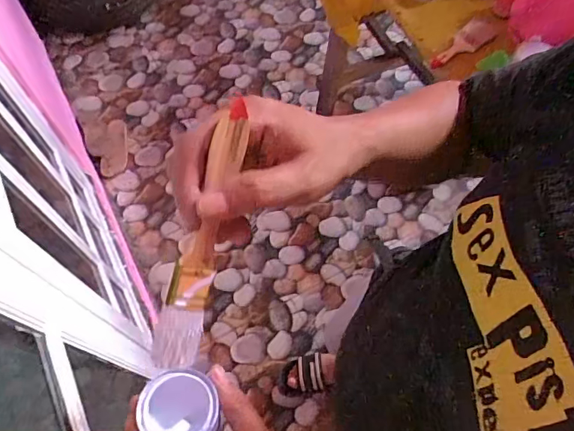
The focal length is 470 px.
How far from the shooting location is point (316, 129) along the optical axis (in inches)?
11.36

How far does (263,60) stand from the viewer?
2.01m

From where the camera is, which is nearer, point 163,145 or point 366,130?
point 366,130

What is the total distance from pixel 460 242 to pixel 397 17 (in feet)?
3.02

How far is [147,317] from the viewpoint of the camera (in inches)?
52.61

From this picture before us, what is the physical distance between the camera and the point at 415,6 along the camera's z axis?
107.8 centimetres

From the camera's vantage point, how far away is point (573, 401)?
0.24 m

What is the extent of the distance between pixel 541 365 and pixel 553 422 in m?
0.03

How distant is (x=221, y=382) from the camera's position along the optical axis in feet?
1.18

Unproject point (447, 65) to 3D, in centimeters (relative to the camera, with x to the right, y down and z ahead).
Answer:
(36.0, -33.8, 104.9)

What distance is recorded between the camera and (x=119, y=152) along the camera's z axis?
176.2 cm

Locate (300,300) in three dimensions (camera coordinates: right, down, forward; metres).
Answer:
(0.043, 0.277, 1.521)

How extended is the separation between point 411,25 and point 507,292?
3.047 feet

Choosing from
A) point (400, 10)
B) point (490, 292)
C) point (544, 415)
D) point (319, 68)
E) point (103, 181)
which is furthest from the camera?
point (319, 68)

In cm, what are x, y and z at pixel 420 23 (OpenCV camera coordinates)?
(30.9, -44.5, 108.4)

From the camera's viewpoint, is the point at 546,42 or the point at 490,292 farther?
the point at 546,42

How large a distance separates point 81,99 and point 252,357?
1.24 m

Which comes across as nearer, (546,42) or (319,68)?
(546,42)

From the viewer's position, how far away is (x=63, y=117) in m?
1.68

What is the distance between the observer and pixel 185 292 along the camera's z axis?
0.27 m

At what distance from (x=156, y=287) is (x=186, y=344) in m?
1.34

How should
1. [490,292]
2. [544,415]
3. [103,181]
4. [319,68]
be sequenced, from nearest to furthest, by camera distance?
[544,415] < [490,292] < [103,181] < [319,68]

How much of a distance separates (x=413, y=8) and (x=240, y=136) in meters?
0.98
